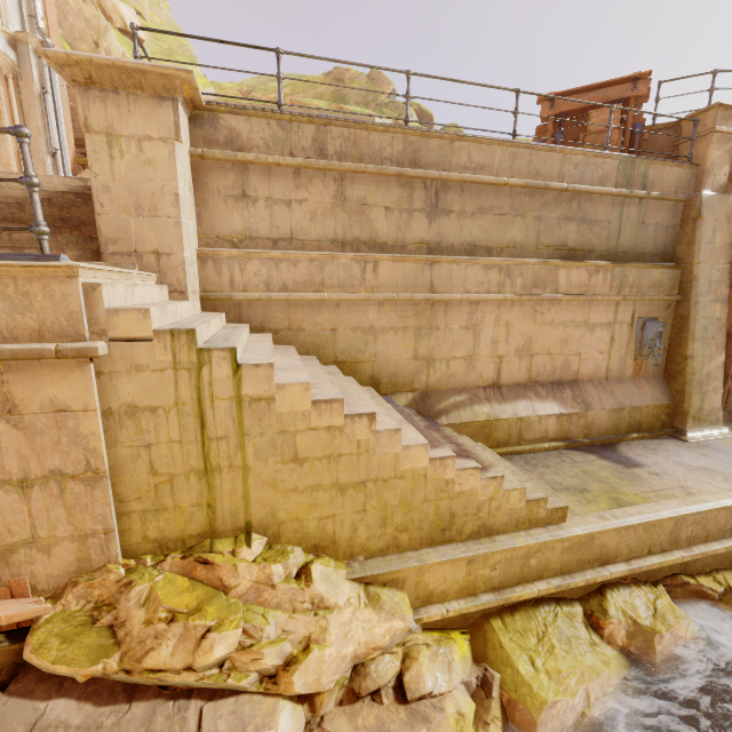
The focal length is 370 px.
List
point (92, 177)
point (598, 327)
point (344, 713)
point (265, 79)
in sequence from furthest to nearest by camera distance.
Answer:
point (265, 79) > point (598, 327) > point (92, 177) > point (344, 713)

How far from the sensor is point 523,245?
7.25 m

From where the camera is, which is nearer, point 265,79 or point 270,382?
point 270,382

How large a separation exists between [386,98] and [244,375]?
27.3 metres

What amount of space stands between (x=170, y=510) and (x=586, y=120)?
11968 mm

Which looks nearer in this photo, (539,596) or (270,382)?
(270,382)

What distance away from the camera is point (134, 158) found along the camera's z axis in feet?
15.9

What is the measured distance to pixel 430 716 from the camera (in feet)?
12.2

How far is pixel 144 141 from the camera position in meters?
4.83

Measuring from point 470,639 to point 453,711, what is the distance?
90cm

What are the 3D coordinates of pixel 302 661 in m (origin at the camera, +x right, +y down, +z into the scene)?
(-0.62, 2.90, 3.59)

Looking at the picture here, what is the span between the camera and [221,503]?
3818 mm

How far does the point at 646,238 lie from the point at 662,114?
2439mm

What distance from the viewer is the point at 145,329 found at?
3316mm

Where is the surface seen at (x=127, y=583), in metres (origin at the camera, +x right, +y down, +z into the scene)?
(-2.31, 2.11, 3.54)

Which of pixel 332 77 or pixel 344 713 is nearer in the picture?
pixel 344 713

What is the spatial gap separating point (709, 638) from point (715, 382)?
5.34 m

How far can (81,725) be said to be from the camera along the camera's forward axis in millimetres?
3127

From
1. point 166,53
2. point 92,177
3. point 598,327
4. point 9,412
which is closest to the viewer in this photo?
point 9,412

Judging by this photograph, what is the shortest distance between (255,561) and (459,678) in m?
2.69

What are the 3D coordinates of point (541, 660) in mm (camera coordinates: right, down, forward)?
(2110, 3539, 4398)

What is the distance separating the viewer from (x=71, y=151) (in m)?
11.7

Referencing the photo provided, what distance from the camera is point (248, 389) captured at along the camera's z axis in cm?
366
